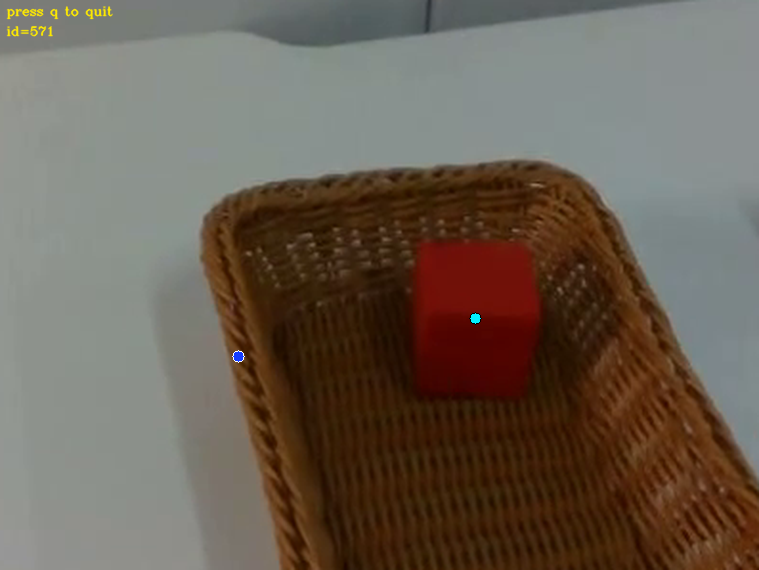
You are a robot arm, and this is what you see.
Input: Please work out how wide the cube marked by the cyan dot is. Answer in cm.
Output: The true width of the cube marked by the cyan dot is 5.4 cm.
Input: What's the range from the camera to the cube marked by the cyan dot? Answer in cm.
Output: The cube marked by the cyan dot has a depth from the camera of 48.7 cm.
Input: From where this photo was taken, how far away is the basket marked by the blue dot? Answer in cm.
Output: Seen from the camera, the basket marked by the blue dot lies at a depth of 47.1 cm.
